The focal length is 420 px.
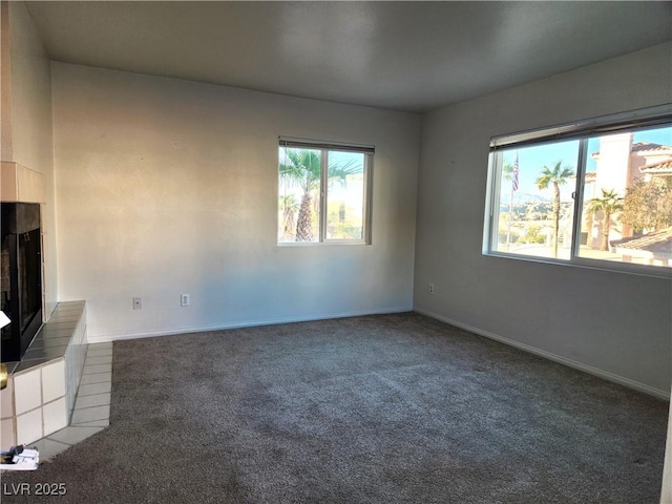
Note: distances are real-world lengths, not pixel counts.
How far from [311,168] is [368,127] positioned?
0.81 meters

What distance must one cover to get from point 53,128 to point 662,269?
472cm

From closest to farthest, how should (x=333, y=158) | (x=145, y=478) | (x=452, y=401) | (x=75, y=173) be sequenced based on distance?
(x=145, y=478), (x=452, y=401), (x=75, y=173), (x=333, y=158)

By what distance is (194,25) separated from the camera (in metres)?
2.67

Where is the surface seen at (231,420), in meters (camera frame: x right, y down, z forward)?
(-0.60, 0.97, 2.41)

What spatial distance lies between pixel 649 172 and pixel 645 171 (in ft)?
0.09

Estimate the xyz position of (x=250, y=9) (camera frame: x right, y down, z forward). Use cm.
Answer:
(-50, -141, 244)

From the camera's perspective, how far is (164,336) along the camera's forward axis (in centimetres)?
392

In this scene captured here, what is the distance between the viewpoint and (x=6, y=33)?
217cm

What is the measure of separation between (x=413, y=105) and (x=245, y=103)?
1.79m

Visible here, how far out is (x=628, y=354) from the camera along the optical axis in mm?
3025

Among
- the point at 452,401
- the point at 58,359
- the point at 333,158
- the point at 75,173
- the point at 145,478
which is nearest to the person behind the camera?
the point at 145,478

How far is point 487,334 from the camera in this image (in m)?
4.18

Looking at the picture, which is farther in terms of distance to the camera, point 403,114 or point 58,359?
point 403,114

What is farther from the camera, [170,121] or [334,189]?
[334,189]

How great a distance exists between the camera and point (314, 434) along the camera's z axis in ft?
7.48

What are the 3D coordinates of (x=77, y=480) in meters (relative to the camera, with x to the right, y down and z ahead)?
(-1.14, 1.00, 1.84)

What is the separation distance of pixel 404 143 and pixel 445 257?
1.43 m

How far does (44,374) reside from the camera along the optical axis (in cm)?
218

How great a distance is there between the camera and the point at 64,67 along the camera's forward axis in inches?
136

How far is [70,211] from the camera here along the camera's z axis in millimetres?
3564

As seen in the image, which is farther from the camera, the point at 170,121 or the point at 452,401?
the point at 170,121

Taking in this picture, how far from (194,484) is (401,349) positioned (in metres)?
2.26
